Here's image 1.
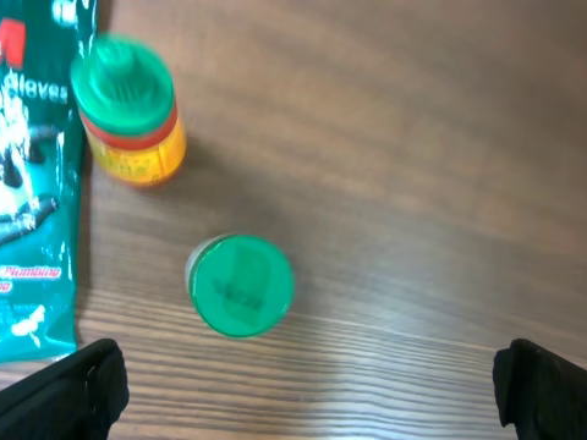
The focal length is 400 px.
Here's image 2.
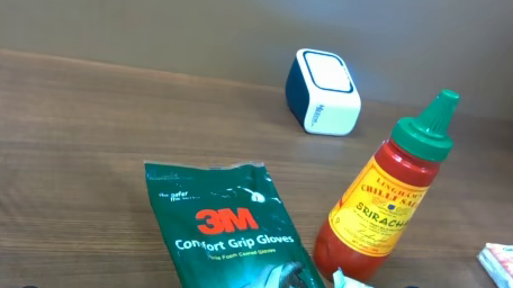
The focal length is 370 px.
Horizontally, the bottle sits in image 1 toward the left.
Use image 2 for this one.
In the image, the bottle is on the right.
